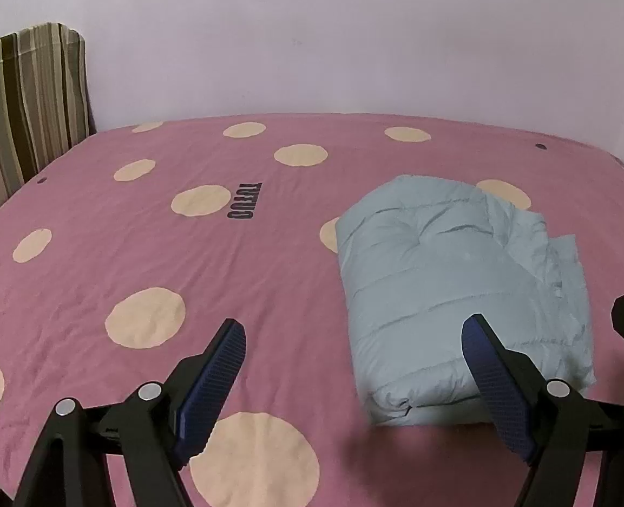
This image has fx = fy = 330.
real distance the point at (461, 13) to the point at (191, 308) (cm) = 92.8
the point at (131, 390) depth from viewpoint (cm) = 27.7
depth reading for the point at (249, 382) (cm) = 29.3
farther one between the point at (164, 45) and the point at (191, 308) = point at (164, 45)
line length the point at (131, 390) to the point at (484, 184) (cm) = 62.0
